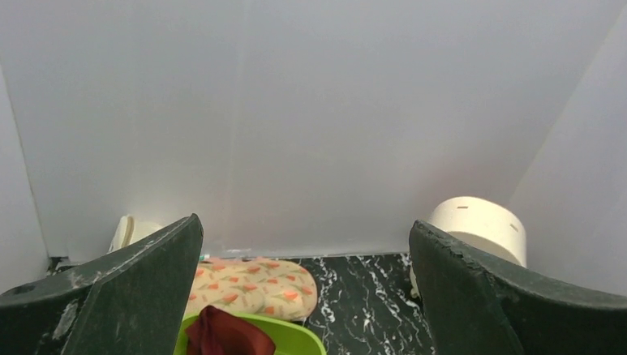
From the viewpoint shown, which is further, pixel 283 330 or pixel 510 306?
pixel 283 330

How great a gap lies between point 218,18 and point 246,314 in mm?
532

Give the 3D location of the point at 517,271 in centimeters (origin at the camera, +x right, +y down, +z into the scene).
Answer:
(5.1, 2.4, 8.7)

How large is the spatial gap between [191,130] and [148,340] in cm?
64.7

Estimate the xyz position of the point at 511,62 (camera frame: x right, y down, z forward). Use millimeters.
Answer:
(451, -263, 801)

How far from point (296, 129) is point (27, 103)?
48.8cm

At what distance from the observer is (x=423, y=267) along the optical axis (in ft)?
0.418

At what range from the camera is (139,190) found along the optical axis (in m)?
0.732

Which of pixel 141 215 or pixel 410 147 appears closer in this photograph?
pixel 141 215

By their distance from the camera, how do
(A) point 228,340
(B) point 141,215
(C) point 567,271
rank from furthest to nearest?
1. (C) point 567,271
2. (B) point 141,215
3. (A) point 228,340

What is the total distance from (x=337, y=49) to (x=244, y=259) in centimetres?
53.5

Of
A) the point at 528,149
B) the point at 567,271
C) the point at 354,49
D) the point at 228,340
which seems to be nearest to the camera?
the point at 228,340

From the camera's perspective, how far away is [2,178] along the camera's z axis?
568 mm

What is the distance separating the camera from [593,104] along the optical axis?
2.726ft

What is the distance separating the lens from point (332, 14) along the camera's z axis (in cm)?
65.5

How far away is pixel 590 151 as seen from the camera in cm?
83.0

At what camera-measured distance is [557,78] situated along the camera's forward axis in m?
0.852

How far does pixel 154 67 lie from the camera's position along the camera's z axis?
62.3 cm

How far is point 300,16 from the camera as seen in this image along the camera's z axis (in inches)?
25.30

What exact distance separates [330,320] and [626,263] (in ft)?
2.101

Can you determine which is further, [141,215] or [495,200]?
[495,200]

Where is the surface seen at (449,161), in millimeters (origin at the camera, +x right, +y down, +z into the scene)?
(357, -41, 924)

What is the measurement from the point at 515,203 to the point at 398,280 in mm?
430
